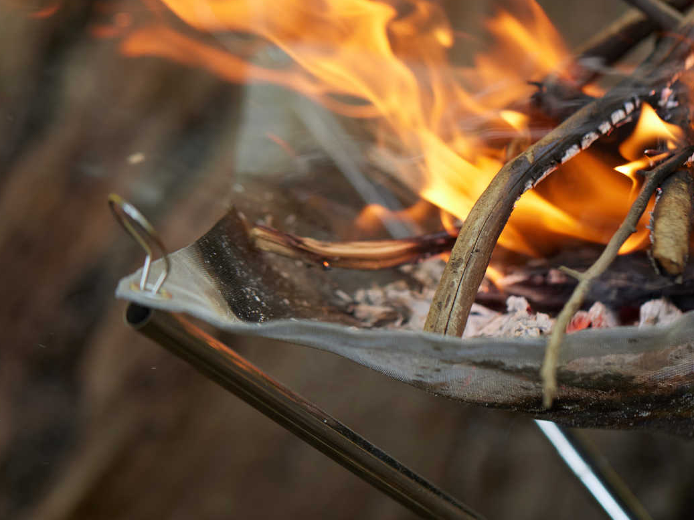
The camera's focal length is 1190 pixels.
<question>Depth reading at the spot at <282, 80>? Answer in a sentence.</question>
<answer>The estimated depth of the spot at <282, 80> from the camera is 66.3 centimeters.</answer>
<question>What's the camera depth reading for the metal hook clip? Answer in a sentence.</question>
<answer>The camera sees the metal hook clip at a depth of 44.5 centimeters.</answer>
<question>Determine whether the spot at <589, 211> is positioned farther from the camera than the wooden stick near <604, 265>.</question>
<answer>Yes.</answer>
<question>Does the camera see the spot at <602, 276> at a greater distance than the spot at <590, 380>?</question>
<answer>Yes.</answer>
<question>How long would a straight line from the metal hook clip near <142, 239> to the wooden stick near <604, 265> be? Answer in a sentence.</question>
<answer>A string stretched from the metal hook clip near <142, 239> to the wooden stick near <604, 265> would measure 17.1 centimeters.</answer>
